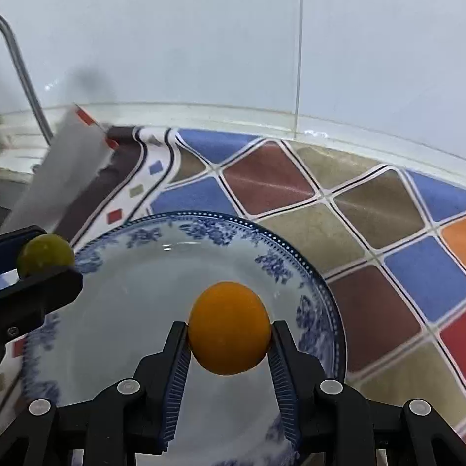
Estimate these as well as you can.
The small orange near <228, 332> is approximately three centimetres in width.
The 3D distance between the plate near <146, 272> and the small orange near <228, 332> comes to fourteen centimetres.
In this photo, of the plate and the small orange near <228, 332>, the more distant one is the plate.
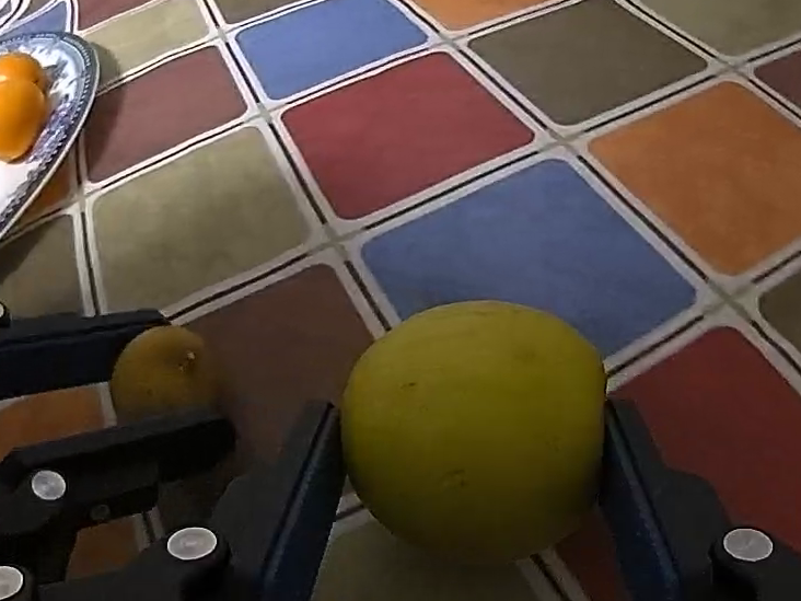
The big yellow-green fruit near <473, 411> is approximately four centimetres in width.
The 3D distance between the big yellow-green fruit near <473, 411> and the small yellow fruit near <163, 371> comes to eight centimetres.
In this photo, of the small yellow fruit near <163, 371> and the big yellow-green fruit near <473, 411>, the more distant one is the small yellow fruit.
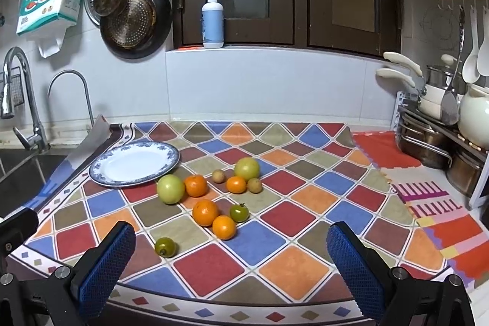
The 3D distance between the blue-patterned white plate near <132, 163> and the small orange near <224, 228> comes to thirty-two centimetres.
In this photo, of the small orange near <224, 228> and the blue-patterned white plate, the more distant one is the blue-patterned white plate.
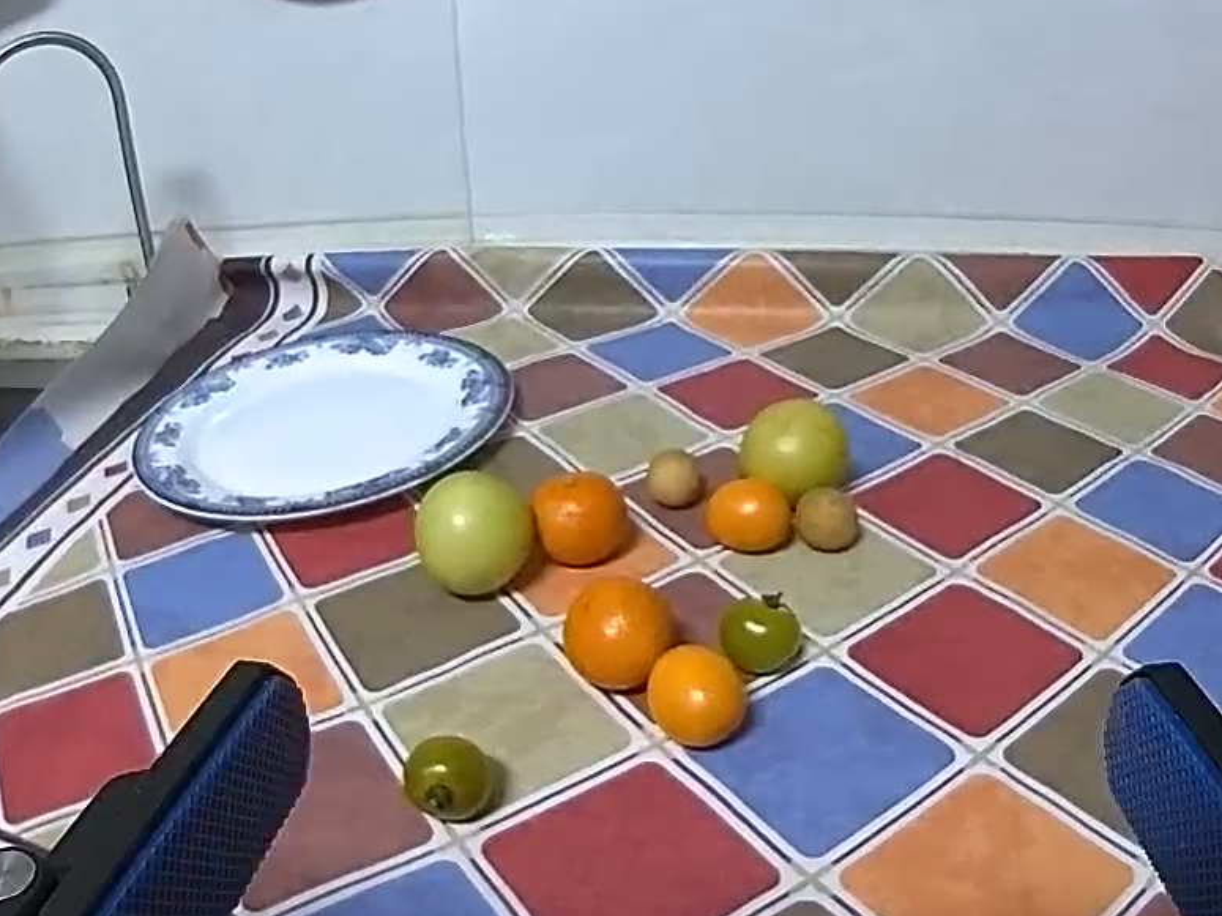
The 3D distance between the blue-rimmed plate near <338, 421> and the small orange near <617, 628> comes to twenty-seven centimetres.
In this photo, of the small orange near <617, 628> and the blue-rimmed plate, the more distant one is the blue-rimmed plate.
